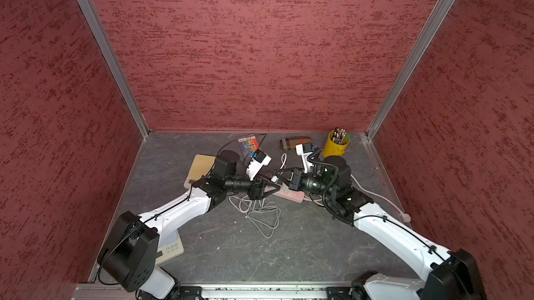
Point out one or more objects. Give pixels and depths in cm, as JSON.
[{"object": "pens in cup", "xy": [340, 136], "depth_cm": 99.5}]
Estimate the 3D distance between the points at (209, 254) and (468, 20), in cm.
113.1
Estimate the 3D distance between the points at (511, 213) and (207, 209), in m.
0.78
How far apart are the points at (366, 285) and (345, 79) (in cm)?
79.0
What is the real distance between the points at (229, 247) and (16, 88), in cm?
76.3
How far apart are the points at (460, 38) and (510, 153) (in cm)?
39.5
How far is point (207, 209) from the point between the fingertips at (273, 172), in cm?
25.2
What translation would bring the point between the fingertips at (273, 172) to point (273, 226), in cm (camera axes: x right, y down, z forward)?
1.3, 22.0, 14.2
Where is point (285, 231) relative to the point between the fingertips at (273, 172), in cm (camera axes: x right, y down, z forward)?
5.8, 23.8, 14.4
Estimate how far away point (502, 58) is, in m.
0.62
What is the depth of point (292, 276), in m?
0.80
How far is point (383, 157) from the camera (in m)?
1.18
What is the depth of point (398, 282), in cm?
56.1
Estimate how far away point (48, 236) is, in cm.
66.3
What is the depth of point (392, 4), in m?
0.81
